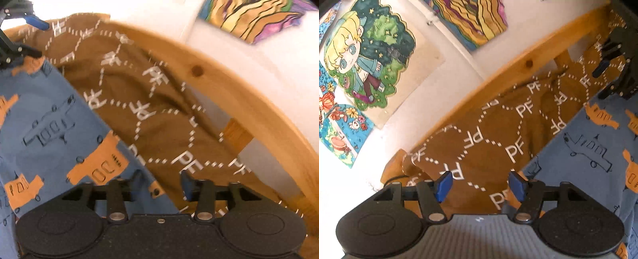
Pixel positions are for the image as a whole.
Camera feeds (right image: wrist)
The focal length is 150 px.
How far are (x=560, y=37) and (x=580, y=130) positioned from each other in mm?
253

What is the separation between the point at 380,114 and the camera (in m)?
0.332

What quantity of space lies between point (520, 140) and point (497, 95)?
0.437 feet

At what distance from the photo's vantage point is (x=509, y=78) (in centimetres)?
30.3

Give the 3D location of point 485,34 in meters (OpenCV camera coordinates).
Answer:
(0.013, -0.254, 0.300)

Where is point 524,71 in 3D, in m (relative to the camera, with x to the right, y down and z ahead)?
(0.100, -0.151, 0.301)

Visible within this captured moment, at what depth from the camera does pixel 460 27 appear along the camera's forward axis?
0.912 feet

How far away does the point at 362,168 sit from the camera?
1.293ft

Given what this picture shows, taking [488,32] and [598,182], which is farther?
[488,32]

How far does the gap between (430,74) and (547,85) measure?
0.266m

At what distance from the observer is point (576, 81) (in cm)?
26.7

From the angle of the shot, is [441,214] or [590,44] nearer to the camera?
[441,214]

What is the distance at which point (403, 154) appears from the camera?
0.353 meters

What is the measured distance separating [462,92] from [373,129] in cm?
27.5

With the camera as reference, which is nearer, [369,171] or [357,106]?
[357,106]

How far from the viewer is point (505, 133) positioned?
0.747 feet

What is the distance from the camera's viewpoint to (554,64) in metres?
0.310
